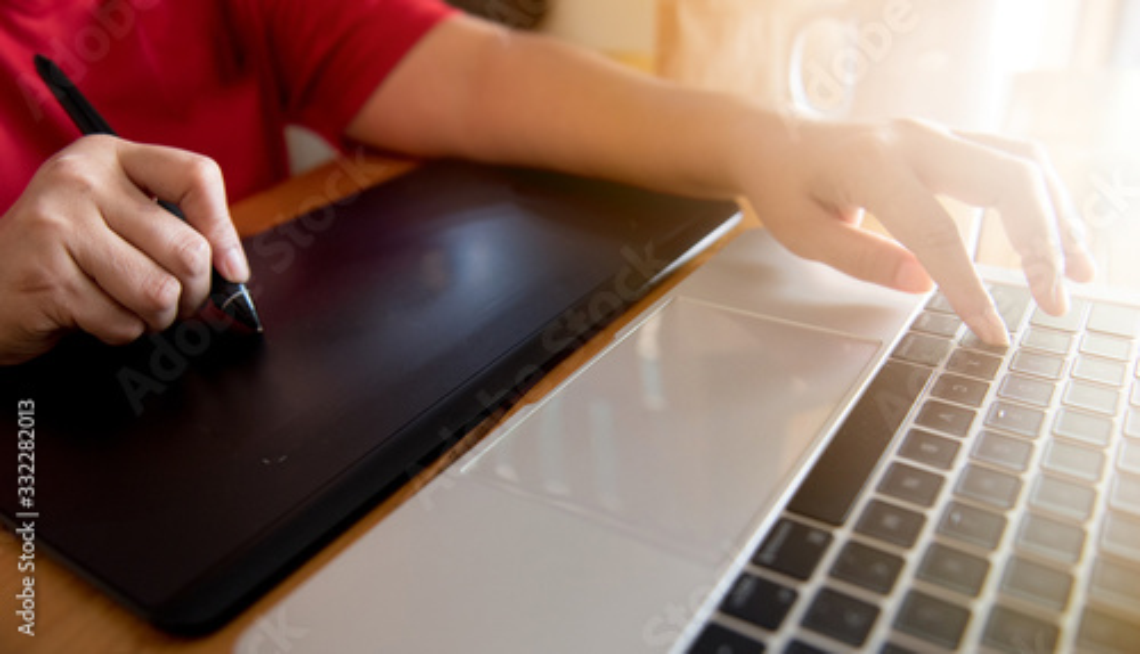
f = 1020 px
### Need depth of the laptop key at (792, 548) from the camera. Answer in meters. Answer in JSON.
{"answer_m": 0.239}

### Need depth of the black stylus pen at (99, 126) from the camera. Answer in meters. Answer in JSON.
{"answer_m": 0.372}

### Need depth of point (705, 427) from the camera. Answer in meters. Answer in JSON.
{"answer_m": 0.279}

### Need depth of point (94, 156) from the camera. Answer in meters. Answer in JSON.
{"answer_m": 0.332}

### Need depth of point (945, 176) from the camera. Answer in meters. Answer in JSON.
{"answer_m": 0.331}

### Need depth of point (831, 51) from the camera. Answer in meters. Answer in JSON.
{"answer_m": 0.523}

